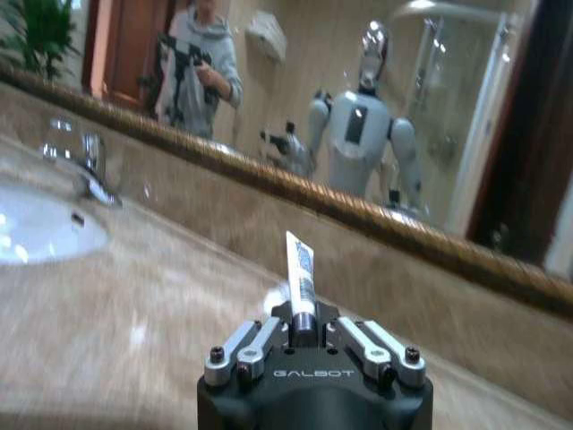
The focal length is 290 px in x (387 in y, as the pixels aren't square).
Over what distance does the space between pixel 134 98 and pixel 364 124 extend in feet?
6.089

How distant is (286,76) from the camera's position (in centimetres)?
304.5

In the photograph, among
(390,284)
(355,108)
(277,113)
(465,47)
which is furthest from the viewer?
(277,113)

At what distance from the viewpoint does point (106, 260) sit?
0.504m

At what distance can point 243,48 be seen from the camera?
245.4cm

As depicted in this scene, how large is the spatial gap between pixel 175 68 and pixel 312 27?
5.878 ft

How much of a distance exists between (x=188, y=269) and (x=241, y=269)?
11.7 cm

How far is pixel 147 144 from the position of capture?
76.4 cm

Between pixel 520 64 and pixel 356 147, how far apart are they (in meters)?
0.873

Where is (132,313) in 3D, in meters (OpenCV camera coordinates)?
(-0.217, 0.097, 0.401)

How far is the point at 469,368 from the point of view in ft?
1.764

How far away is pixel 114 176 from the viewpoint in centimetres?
80.6

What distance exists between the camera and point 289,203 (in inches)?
25.15

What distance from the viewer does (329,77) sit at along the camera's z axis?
291.0cm

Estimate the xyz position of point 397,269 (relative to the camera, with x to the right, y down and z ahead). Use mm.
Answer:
(211, 72, 572)

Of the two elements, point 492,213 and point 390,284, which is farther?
point 492,213

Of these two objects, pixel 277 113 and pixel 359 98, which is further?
pixel 277 113
